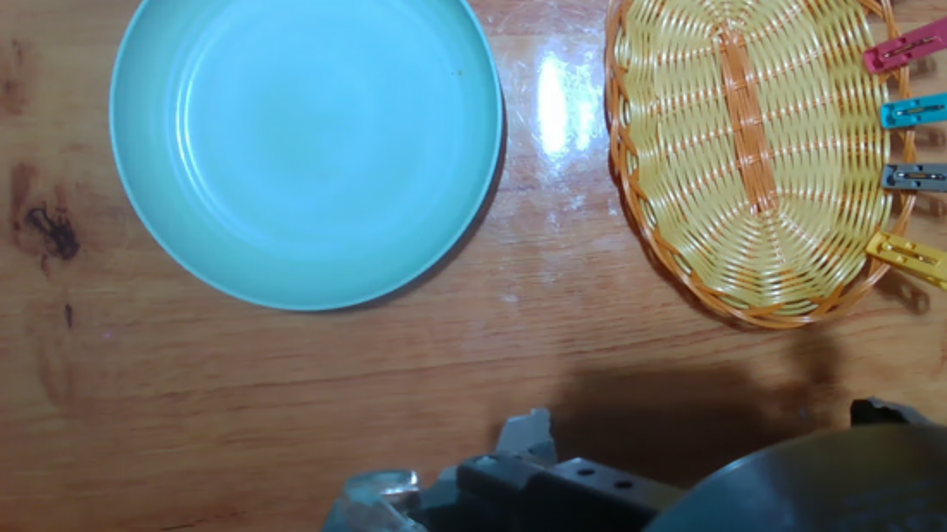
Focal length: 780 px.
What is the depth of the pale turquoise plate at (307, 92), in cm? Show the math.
True size ≈ 20.1 cm
Opposite edges: (111, 117), (501, 117)
Size in pixels = 501 - 111 = 390 px
Depth = focal length · true size / size in pixels = 780 · 20.1 / 390 = 40.2 cm
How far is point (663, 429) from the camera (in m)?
0.43
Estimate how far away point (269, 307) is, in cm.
42.8
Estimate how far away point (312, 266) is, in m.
0.42
